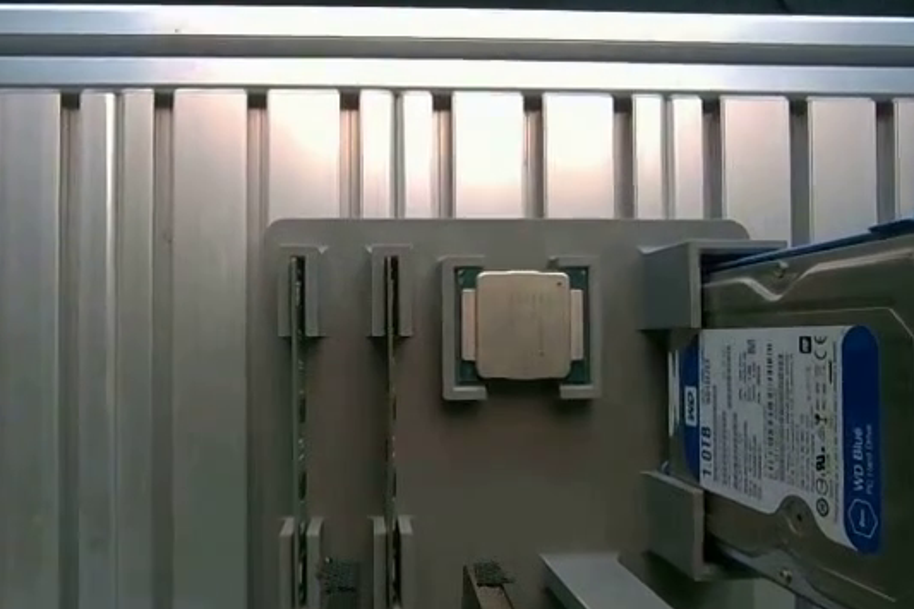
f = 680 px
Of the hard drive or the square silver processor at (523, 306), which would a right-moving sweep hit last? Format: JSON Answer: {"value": "the hard drive"}
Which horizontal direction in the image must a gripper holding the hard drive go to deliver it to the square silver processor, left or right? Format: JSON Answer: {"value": "left"}
